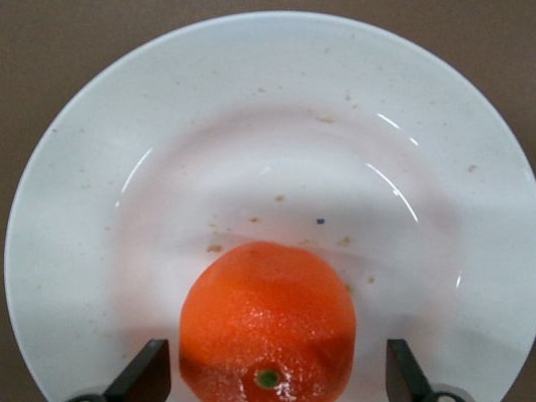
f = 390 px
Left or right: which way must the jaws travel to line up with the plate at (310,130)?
I'm going with right.

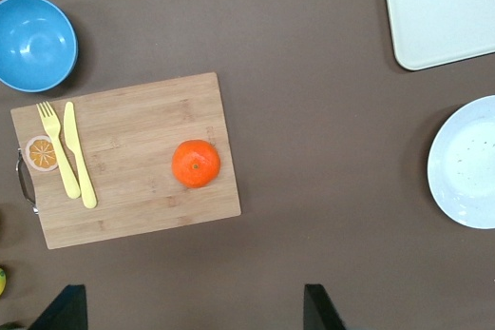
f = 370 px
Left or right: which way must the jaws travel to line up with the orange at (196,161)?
I'm going with left.

